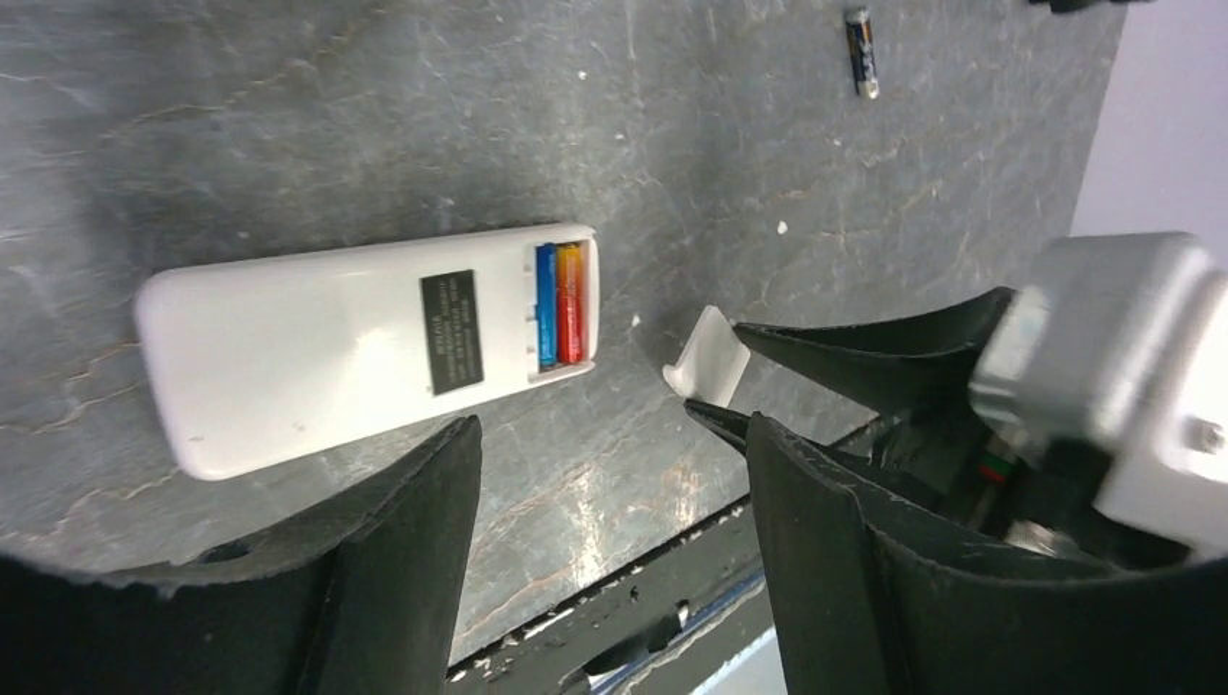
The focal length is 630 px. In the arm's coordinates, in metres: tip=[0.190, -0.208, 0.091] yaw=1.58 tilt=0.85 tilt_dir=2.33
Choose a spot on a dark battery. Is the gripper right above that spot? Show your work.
Dark battery: pixel (859, 32)
Spot straight below the gripper: (483, 357)
Offset right in the image ≈ 0.211 m
Offset up in the image ≈ 0.112 m
Image right, in the arm's axes = (cos(yaw), sin(yaw)) = (cos(1.58), sin(1.58)) = (-0.009, 1.000)
Image up, in the arm's axes = (-sin(yaw), cos(yaw)) = (-1.000, -0.009)
Move = offset right · image right + offset up · image up = 0.211 · (-0.009, 1.000) + 0.112 · (-1.000, -0.009) = (-0.114, 0.210) m
New position = tip + move = (0.190, -0.208) + (-0.114, 0.210) = (0.076, 0.002) m
Distance to move = √((-0.114)² + 0.210²) = 0.239 m
Lined up (within 0.02 m)? 0.239 ≥ 0.02, so no
